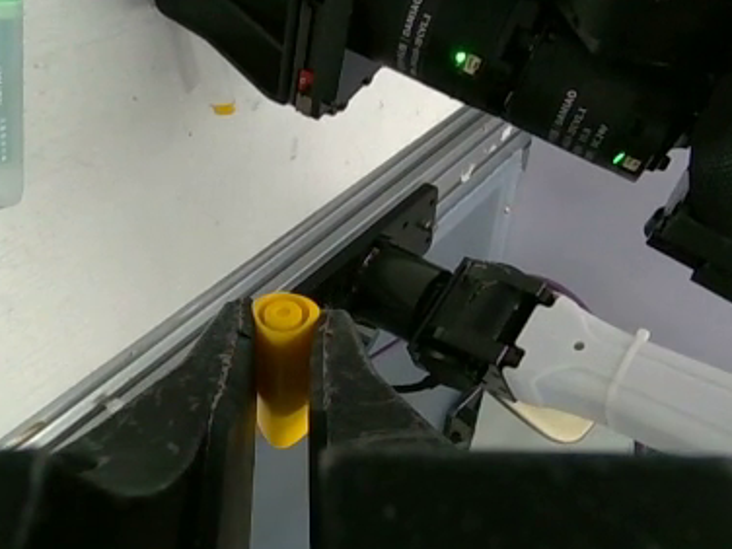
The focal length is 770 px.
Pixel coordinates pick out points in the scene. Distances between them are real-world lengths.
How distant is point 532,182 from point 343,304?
33.1 centimetres

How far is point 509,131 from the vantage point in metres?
0.747

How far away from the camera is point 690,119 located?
0.227m

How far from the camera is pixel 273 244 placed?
18.82 inches

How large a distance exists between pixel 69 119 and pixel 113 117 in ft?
0.079

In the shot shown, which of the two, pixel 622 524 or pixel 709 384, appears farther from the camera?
pixel 709 384

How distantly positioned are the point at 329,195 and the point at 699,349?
0.493 meters

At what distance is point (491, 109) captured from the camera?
253 mm

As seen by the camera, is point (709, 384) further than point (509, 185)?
No

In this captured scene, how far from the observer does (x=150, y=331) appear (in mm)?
412

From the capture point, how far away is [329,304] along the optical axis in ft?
1.869

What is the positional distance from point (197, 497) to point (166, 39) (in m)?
0.305

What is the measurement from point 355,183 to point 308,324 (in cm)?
41.0

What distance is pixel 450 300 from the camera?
20.74 inches

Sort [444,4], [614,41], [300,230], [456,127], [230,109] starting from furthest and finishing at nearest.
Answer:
1. [456,127]
2. [300,230]
3. [230,109]
4. [444,4]
5. [614,41]

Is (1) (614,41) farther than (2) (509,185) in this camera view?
No

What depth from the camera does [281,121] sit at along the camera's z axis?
16.93 inches

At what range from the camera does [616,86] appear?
0.744 feet

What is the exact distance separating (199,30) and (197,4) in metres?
0.011

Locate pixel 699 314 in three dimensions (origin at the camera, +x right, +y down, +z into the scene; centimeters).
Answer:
(33.4, 3.9, 78.9)

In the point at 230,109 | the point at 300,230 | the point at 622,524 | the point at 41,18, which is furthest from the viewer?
the point at 300,230

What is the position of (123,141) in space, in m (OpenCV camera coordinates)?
(-0.109, -0.060, 0.336)

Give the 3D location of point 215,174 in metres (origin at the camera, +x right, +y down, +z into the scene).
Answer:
(-0.080, -0.053, 0.401)
